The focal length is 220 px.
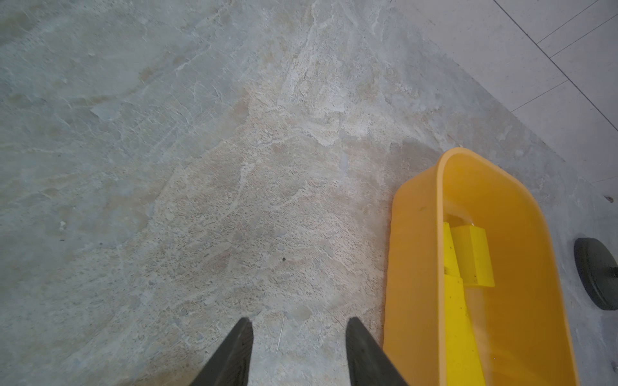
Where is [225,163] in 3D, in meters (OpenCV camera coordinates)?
(-0.061, -0.029, 0.176)

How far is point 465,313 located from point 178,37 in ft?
1.154

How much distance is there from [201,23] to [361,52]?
0.190m

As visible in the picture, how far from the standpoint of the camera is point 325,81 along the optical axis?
24.3cm

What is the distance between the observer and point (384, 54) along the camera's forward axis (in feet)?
0.982

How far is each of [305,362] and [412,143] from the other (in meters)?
0.254

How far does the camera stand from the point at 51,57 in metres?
0.148

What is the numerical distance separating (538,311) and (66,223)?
385 millimetres

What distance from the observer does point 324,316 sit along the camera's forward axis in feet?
0.573

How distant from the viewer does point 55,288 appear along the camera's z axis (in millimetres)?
121

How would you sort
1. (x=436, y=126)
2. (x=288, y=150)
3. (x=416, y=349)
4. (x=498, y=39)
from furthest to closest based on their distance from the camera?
(x=498, y=39) > (x=436, y=126) > (x=288, y=150) > (x=416, y=349)

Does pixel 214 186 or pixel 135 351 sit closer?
pixel 135 351

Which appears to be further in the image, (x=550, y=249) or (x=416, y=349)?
(x=550, y=249)

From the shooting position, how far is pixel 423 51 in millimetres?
345

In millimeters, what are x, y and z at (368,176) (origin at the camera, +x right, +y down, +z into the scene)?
(72, -25, 231)

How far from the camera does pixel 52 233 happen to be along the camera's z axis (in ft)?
0.414

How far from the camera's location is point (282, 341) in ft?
0.519

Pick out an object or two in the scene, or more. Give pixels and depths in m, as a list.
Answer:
- tub (414, 267): 0.175 m
